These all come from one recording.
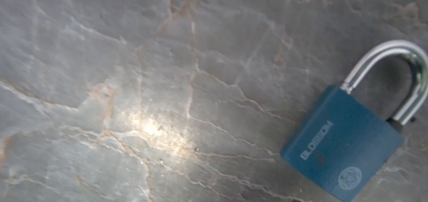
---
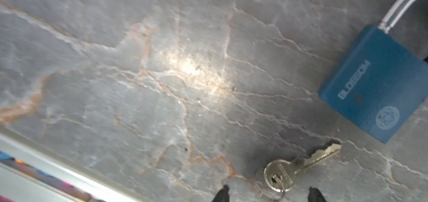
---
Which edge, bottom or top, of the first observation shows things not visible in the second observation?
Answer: top
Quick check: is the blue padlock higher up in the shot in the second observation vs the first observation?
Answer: yes
